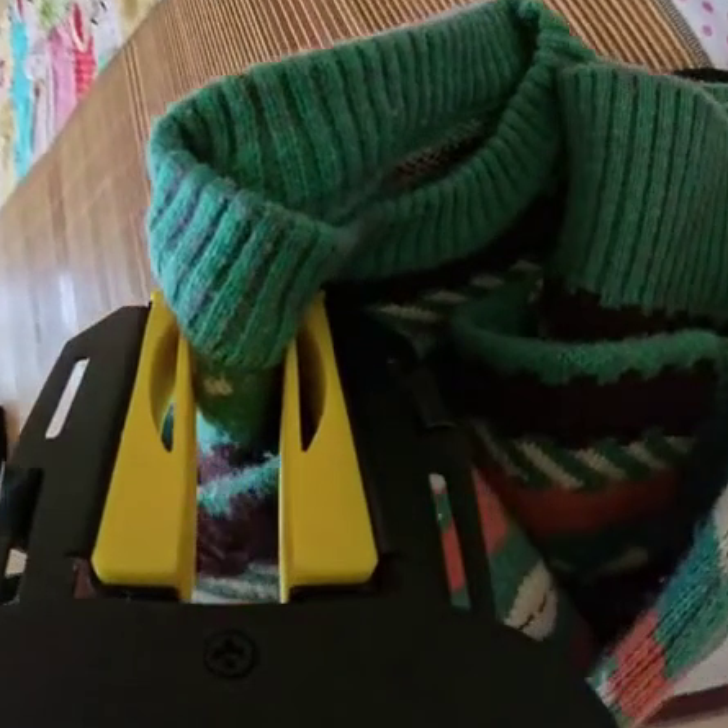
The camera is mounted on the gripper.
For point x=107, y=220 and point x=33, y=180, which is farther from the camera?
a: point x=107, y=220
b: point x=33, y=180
b: point x=33, y=180
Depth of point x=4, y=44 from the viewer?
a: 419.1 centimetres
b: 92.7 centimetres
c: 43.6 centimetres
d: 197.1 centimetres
b: 92.7 centimetres
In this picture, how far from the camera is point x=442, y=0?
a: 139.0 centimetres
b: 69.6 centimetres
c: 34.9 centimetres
c: 34.9 centimetres
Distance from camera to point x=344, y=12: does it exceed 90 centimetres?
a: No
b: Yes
a: No
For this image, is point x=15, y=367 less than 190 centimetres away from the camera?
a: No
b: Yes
b: Yes
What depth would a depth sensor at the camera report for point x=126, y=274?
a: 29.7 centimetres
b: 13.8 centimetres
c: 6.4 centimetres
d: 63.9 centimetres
d: 63.9 centimetres
